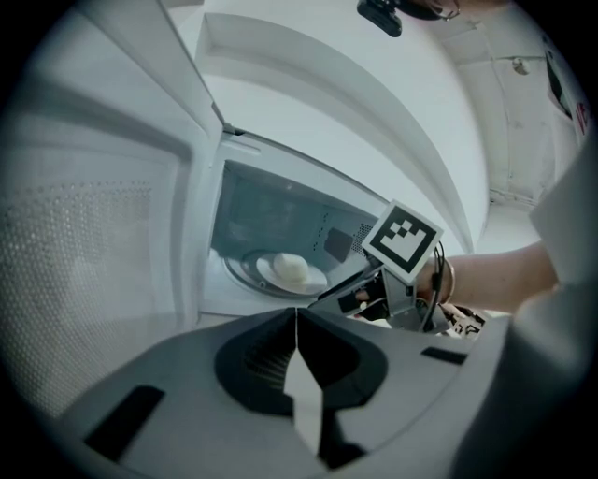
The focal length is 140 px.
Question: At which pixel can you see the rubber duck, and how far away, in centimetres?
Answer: Rubber duck not visible.

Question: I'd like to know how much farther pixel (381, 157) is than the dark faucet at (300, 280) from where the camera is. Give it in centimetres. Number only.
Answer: Not visible.

Question: What's the camera's distance to the bun? Give it in centimetres. Number only.
Answer: 25.8

